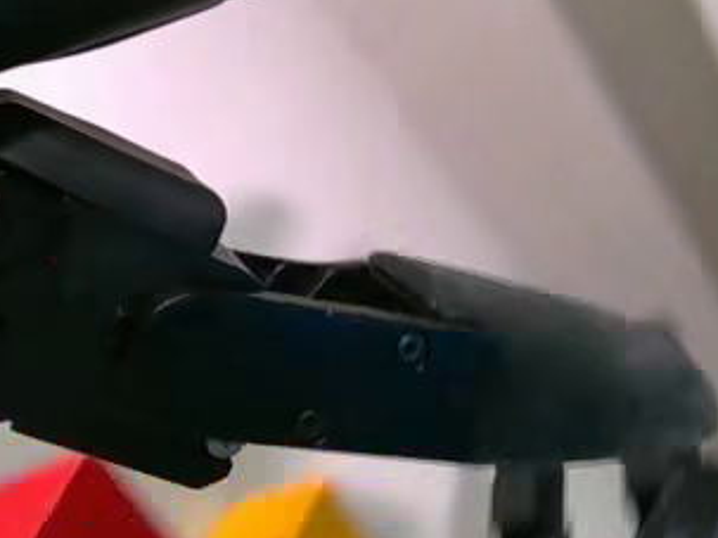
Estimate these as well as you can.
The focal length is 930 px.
Point x=468, y=193 appears at a camera distance of 0.637 metres.
The camera is separated from point x=536, y=174 by 0.643 metres.
The real-world distance between point x=610, y=214 and point x=536, y=174 is approximately 0.064 metres.
Measured from the camera, the farther of point x=633, y=3 and point x=610, y=214 is point x=610, y=214.
Along the camera's viewing axis, point x=550, y=10 is 0.570 metres out.
Point x=522, y=5 lies at a distance from point x=446, y=13 of about 0.046 metres.
The camera sees point x=446, y=13 at a depth of 0.565 metres.
The distance from point x=468, y=193 to point x=550, y=10 is 0.133 metres.
